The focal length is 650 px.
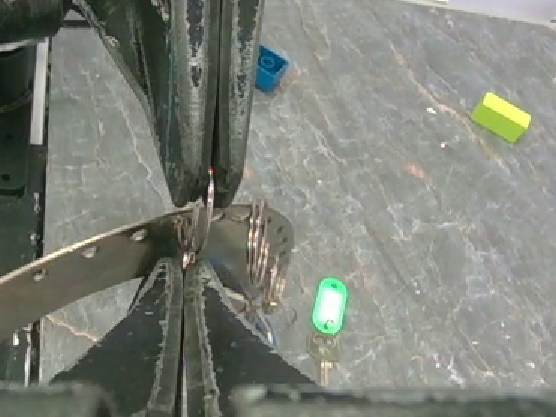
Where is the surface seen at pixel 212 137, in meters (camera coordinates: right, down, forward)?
(-0.013, -0.014, 0.128)

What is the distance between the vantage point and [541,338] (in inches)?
21.66

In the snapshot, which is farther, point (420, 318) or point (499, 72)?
point (499, 72)

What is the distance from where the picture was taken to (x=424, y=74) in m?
0.719

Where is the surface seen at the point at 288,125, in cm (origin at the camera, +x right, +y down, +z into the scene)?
(0.7, -7.6, 59.9)

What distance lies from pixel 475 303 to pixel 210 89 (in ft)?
1.529

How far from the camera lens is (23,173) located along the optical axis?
1.494ft

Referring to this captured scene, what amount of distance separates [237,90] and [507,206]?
554 millimetres

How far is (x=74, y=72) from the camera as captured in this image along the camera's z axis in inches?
21.44

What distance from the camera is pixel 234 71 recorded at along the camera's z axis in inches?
4.90

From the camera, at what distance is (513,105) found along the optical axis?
740 mm

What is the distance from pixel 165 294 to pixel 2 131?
408 millimetres

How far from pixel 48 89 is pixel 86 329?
0.223 meters

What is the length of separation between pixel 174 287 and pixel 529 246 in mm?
547

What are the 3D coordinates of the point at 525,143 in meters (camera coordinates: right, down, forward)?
(0.251, -0.068, 0.704)

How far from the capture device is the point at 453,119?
2.260ft

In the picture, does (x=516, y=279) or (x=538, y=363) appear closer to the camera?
(x=538, y=363)

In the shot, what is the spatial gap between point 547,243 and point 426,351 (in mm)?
194

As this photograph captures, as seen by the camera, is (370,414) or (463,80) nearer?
(370,414)

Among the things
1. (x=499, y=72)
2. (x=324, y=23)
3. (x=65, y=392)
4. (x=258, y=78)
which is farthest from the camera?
(x=499, y=72)

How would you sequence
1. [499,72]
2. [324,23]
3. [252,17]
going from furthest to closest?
[499,72]
[324,23]
[252,17]

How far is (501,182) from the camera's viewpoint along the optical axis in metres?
0.652

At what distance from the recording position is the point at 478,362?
1.680 feet
